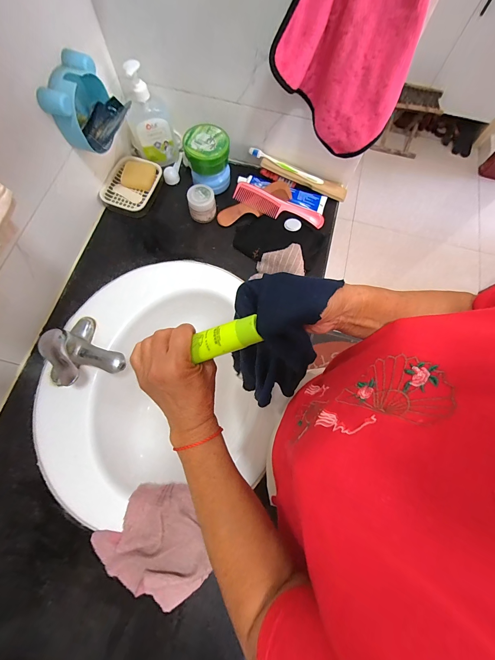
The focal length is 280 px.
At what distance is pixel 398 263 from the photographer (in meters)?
1.577

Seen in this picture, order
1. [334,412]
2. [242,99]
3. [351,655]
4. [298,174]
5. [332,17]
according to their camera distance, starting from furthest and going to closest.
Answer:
[298,174] > [242,99] > [332,17] > [334,412] > [351,655]

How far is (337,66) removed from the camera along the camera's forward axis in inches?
17.31

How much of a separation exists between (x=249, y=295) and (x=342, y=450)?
0.166m

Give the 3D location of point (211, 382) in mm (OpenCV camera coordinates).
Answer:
(-40, 58, 314)

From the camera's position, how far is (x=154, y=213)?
0.651 metres

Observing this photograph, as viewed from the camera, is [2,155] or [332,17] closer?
[332,17]

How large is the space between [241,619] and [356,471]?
192mm

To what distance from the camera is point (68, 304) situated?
1.865ft

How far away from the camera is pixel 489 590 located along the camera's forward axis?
12.7cm

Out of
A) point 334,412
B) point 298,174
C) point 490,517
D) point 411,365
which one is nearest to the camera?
point 490,517

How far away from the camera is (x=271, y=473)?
1.370ft

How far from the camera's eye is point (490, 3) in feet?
4.265

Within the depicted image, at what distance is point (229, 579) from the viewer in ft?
0.868

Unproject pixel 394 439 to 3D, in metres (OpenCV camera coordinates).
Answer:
(0.102, 0.077, 0.196)

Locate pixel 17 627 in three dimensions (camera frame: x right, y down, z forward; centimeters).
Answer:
(-33.8, 43.8, 41.4)

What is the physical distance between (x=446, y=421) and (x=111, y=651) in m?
0.561

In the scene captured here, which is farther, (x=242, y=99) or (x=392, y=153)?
(x=392, y=153)

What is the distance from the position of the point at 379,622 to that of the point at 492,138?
2447 millimetres

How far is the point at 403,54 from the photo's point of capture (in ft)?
1.320

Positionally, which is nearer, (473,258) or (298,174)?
(298,174)

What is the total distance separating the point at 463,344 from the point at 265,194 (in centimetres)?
53.9

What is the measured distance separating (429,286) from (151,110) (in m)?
1.572
